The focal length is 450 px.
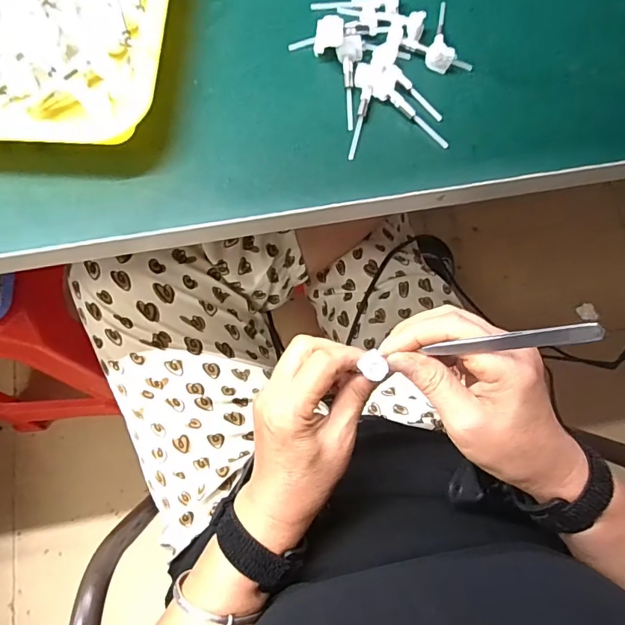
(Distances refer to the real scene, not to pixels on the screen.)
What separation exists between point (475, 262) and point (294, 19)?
31.88 inches

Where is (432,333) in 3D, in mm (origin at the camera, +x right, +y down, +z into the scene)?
(68, 14, 249)

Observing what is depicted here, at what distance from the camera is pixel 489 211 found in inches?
40.87

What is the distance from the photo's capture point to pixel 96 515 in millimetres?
900

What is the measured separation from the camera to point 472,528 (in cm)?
30.6

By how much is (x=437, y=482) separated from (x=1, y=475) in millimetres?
985

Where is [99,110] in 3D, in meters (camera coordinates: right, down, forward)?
(-0.141, -0.130, 0.328)

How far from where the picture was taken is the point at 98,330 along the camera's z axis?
425 millimetres

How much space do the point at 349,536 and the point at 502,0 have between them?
0.429 meters

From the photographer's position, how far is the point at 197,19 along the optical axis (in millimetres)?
370

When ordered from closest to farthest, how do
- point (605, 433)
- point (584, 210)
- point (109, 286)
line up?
point (109, 286) < point (605, 433) < point (584, 210)

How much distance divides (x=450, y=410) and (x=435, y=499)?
127 millimetres

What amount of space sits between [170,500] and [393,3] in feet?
1.517

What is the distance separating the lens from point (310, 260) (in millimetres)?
504

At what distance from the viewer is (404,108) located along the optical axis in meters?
0.332

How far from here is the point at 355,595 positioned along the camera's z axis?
243mm

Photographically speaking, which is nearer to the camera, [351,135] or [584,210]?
[351,135]

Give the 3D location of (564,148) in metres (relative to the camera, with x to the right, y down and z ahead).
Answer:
(0.179, -0.112, 0.328)

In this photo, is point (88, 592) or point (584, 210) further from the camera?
point (584, 210)

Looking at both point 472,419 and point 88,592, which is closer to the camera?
point 472,419

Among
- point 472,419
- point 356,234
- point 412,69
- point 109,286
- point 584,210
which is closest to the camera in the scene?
point 472,419

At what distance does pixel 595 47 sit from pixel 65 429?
3.443 ft

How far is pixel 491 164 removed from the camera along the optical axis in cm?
32.5
